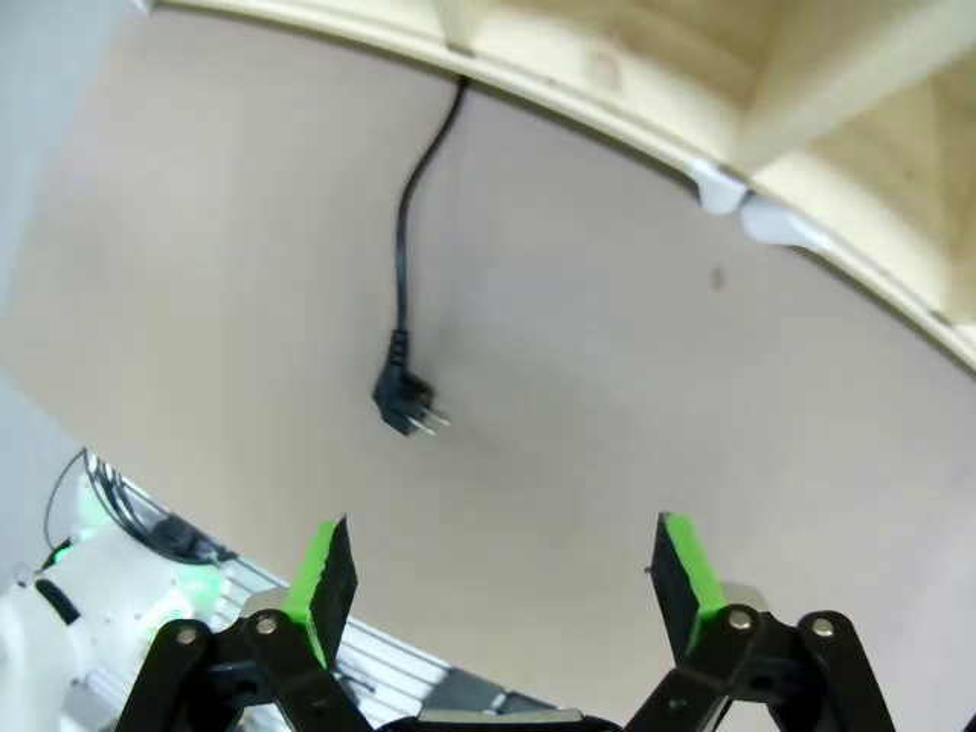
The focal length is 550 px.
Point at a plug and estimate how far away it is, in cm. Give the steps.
Pixel: (401, 395)
Opposite edges: (373, 400), (419, 379)
Size in the image = sqrt((419 - 373)**2 + (400 - 379)**2) = 51 px
True size ~ 3.4 cm
Depth = focal length * true size / size in the image = 550 * 3.4 / 51 = 36.7 cm
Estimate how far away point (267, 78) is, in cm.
36.9
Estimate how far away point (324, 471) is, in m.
0.395
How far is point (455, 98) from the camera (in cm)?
36.1
